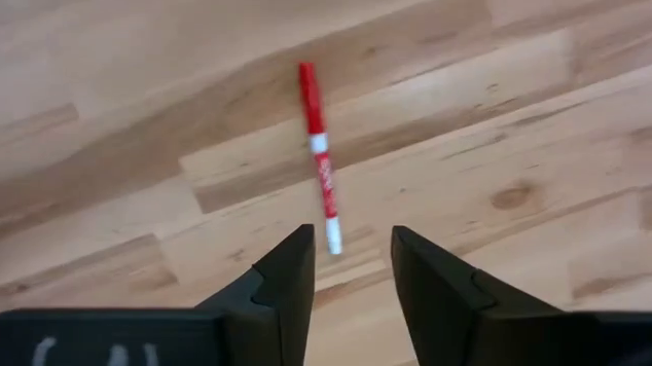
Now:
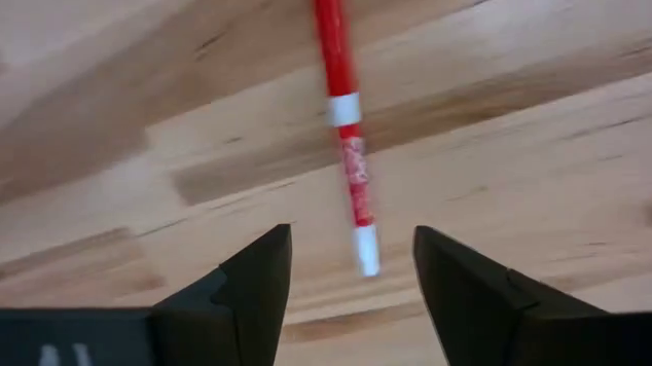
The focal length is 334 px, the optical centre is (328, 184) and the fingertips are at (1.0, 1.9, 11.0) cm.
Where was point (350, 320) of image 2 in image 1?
[320, 295]
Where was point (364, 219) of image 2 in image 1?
[331, 214]
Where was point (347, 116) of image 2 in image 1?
[320, 147]
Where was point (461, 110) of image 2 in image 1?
[388, 142]
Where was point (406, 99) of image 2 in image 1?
[355, 136]
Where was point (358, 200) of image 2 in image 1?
[327, 200]
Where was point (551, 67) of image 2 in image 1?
[436, 117]
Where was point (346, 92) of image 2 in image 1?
[321, 130]
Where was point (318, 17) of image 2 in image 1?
[303, 89]
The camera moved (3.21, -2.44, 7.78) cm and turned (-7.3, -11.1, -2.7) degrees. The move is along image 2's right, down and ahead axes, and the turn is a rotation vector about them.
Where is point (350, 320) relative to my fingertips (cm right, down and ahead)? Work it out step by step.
Match in image 1: (320, 295)
Lens distortion: small
With the camera's turn undone = (320, 295) rotated by (7.3, 11.1, 2.7) degrees = (380, 251)
Parallax in y = 251 - 320 = -69 px
Pixels from centre = 251 - 184 = 67 px
Depth = (focal length * move down - pixels from centre * move ahead) / parallax = (334 * (-2.44) - 67 * 7.78) / (-69) = (-814.96 - 521.26) / (-69) = -1336.22 / (-69) = 19.4 cm
Right of the camera = (x - centre x) * depth / focal length = (350 - 328) * 19.4 / 334 = 1.3 cm
Down from the camera = (y - centre y) * depth / focal length = (320 - 184) * 19.4 / 334 = 7.9 cm
From the fingertips = (right, down, depth) - fingertips = (1.3, 7.9, 19.4) - (1.0, 1.9, 11.0) = (0.3, 6.0, 8.4) cm
Would the fingertips close on that exact spot? no
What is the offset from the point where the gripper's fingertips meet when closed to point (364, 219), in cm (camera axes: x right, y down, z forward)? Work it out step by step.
Match in image 1: (331, 214)
Lens distortion: small
With the camera's turn undone = (331, 214) rotated by (7.3, 11.1, 2.7) degrees = (396, 173)
Parallax in y = 173 - 219 = -46 px
Pixels from centre = 173 - 184 = -11 px
Depth = (focal length * move down - pixels from centre * move ahead) / parallax = (334 * (-2.44) - (-11) * 7.78) / (-46) = (-814.96 - (-85.58)) / (-46) = -729.38 / (-46) = 15.9 cm
Right of the camera = (x - centre x) * depth / focal length = (364 - 328) * 15.9 / 334 = 1.7 cm
Down from the camera = (y - centre y) * depth / focal length = (219 - 184) * 15.9 / 334 = 1.7 cm
From the fingertips = (right, down, depth) - fingertips = (1.7, 1.7, 15.9) - (1.0, 1.9, 11.0) = (0.7, -0.2, 4.9) cm
Would the fingertips close on that exact spot? no
